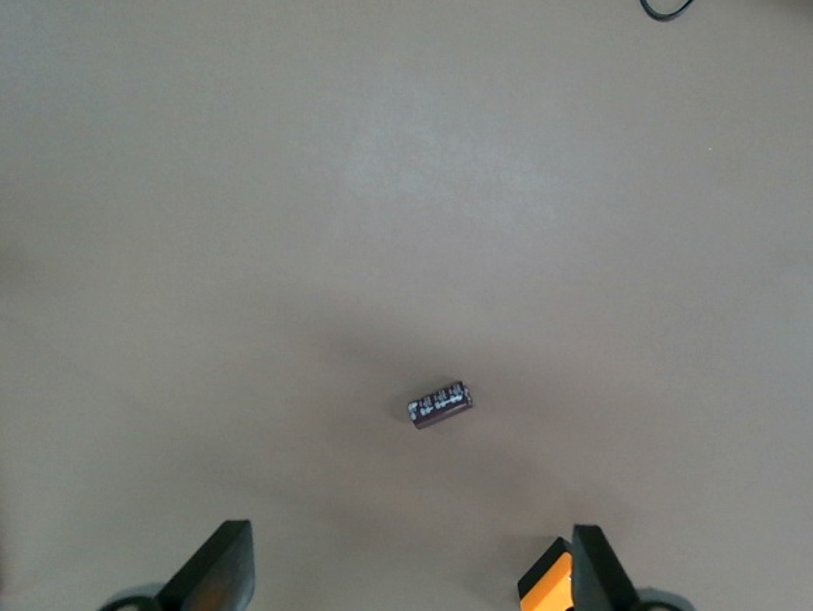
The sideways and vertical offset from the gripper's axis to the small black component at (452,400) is 1.3 cm right and 4.6 cm down.
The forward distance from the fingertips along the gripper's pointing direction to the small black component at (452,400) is 38.3 cm.
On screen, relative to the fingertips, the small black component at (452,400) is higher.
